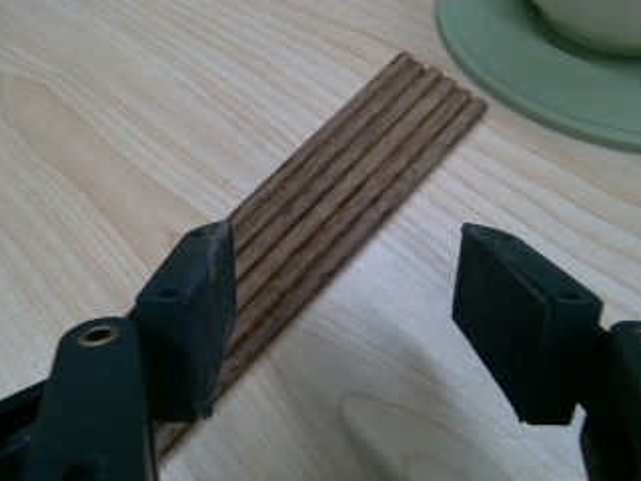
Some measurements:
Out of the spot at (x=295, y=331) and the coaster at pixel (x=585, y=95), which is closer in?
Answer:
the spot at (x=295, y=331)
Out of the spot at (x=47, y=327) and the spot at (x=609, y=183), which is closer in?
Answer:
the spot at (x=47, y=327)
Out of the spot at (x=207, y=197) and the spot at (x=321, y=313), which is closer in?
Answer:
the spot at (x=321, y=313)
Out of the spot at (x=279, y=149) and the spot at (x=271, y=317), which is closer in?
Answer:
the spot at (x=271, y=317)
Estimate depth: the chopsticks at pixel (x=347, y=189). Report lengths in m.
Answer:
around 0.148 m
